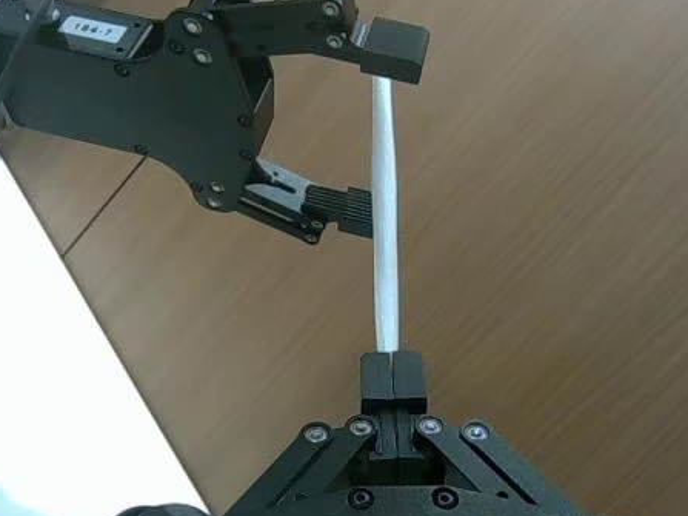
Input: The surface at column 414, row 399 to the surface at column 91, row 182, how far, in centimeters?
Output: 71.7 centimeters
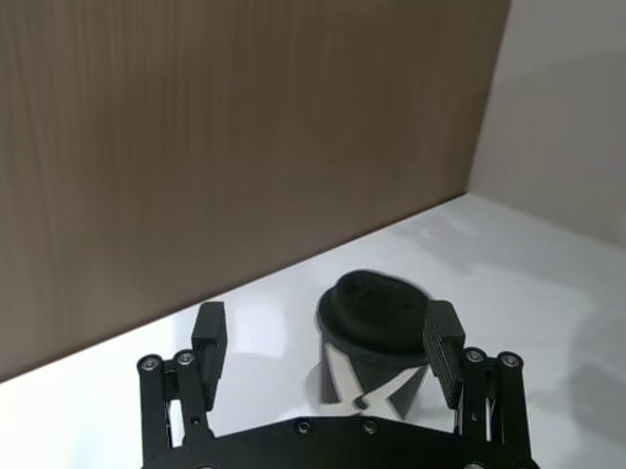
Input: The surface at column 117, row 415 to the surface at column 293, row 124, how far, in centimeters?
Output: 30.3 centimeters
